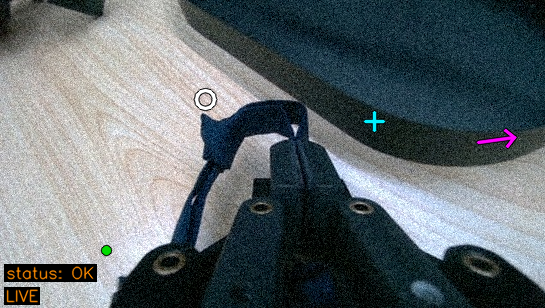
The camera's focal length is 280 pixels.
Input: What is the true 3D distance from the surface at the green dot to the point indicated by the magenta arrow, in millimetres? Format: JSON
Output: {"estimate_mm": 186}
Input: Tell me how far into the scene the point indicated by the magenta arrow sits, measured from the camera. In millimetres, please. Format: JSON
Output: {"estimate_mm": 109}
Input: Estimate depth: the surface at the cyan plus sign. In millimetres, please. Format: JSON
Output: {"estimate_mm": 125}
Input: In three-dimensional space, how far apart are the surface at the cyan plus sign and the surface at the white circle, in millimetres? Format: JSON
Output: {"estimate_mm": 105}
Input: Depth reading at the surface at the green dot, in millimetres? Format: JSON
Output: {"estimate_mm": 135}
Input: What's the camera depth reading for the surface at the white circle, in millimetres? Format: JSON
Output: {"estimate_mm": 178}
